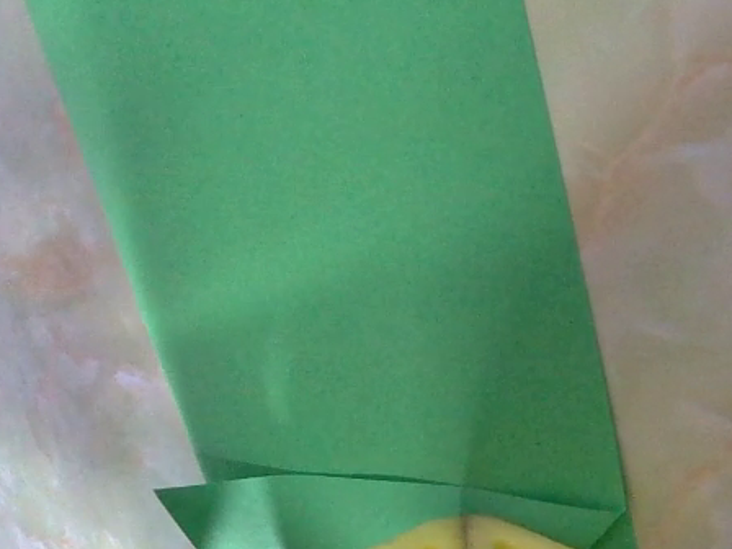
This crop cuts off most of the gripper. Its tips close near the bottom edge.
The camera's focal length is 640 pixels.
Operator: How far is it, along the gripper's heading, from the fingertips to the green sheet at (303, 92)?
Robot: In the pointing direction, the distance still to close between the jaws and the green sheet at (303, 92) is 23 mm.
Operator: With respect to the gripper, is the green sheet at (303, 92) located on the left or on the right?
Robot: Relative to the end effector, the green sheet at (303, 92) falls on the left.
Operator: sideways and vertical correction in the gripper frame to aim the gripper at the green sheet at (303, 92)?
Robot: The in-plane displacement from the gripper axis to the green sheet at (303, 92) amounts to 23 mm left and 61 mm up.
